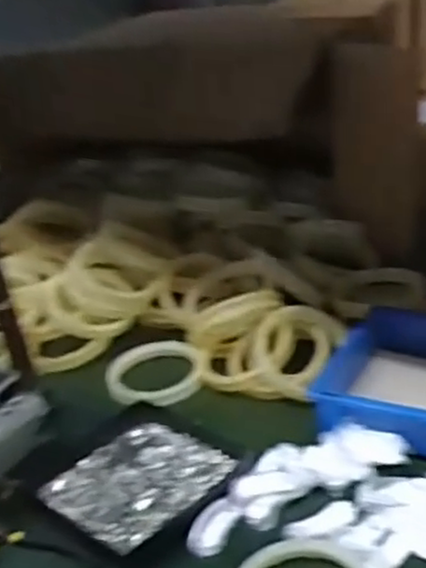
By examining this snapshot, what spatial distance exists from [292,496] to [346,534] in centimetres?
7.4

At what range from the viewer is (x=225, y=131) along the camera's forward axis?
1.406m

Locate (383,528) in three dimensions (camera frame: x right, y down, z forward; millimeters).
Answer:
(158, 226, 643)

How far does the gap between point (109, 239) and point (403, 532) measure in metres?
0.594

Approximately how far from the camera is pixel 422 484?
68.5 cm

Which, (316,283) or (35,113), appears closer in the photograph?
(316,283)

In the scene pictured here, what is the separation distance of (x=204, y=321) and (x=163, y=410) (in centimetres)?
14.8

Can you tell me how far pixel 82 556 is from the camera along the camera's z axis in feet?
2.170

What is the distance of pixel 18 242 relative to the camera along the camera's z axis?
1.209 meters

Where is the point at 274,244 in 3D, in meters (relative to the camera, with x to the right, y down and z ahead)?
(0.100, -0.060, 1.198)

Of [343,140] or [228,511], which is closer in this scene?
[228,511]

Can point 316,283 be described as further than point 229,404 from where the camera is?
Yes

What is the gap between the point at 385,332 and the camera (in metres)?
0.996

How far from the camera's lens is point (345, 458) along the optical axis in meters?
0.745

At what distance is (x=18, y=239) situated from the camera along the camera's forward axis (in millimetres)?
1212

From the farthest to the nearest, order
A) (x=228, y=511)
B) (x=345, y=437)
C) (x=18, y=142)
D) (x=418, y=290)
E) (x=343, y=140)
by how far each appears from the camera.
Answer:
(x=18, y=142) > (x=343, y=140) > (x=418, y=290) > (x=345, y=437) > (x=228, y=511)

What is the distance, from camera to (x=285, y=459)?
741 mm

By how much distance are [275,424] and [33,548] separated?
33.4 cm

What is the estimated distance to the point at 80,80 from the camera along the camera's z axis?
141.6 centimetres

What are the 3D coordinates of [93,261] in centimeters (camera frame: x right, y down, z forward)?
(-16.3, -2.8, 101.9)

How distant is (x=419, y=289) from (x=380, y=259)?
0.517 feet

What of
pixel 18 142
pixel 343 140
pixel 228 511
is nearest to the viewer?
pixel 228 511

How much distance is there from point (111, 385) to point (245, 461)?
0.293m
